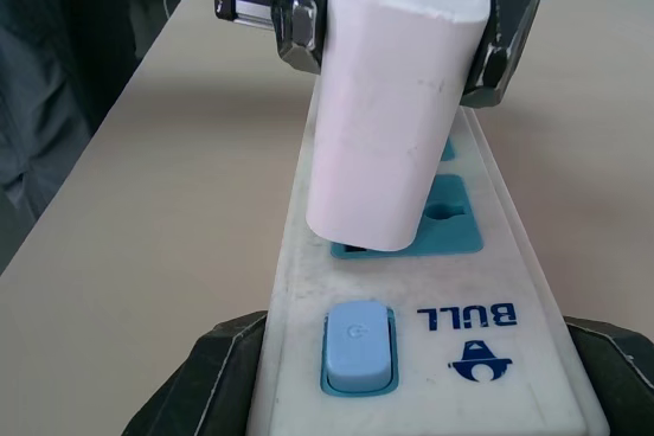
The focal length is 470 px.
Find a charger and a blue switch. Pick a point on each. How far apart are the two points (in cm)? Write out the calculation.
Charger: pixel (380, 130), depth: about 7.6 cm
Blue switch: pixel (356, 346), depth: about 7.7 cm
Gap in the image plane: about 3.6 cm
Depth gap = 7.7 - 7.6 = 0.1 cm
Total distance = sqrt(gap in the image plane^2 + depth gap^2) = sqrt(3.6^2 + 0.1^2) = 3.6 cm
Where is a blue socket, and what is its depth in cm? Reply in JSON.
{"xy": [456, 235], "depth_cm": 10.1}
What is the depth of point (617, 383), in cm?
7.2
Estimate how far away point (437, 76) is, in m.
0.07
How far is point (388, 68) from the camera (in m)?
0.07
